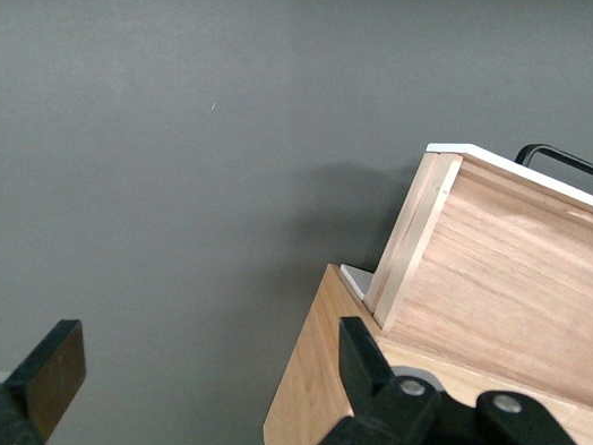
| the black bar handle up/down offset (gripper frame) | up: 2.6 inches |
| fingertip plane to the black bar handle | 10.4 inches |
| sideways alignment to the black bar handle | right: 11.2 inches |
